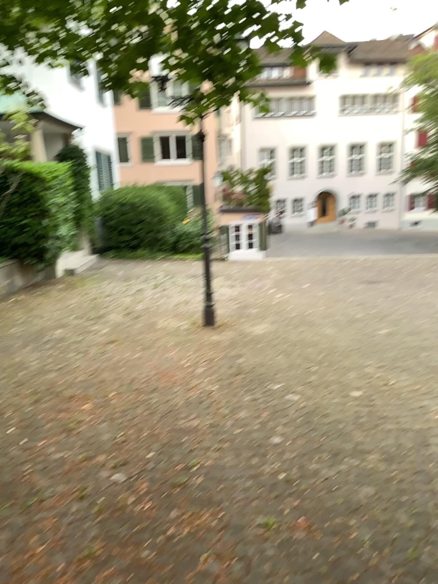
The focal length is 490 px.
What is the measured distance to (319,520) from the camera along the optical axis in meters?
2.41

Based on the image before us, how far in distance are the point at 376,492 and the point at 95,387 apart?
2627mm

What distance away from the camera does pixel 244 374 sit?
4660 millimetres

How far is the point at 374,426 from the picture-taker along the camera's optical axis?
346cm

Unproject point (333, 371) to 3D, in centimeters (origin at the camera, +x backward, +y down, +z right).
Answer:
(-465, 78, 108)

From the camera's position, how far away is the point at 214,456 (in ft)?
10.1

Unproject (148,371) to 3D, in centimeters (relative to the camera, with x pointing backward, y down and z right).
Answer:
(-478, 80, -70)

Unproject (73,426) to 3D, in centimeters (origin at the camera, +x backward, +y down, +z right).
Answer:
(-357, 100, -108)

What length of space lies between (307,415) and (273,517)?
4.30 feet

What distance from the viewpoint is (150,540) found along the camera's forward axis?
229 cm

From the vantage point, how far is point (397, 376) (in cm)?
447

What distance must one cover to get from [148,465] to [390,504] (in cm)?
140

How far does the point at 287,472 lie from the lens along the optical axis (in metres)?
2.87

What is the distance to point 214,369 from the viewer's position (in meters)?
4.81

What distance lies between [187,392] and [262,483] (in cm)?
156

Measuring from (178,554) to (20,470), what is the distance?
1303mm

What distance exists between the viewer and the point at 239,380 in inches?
176
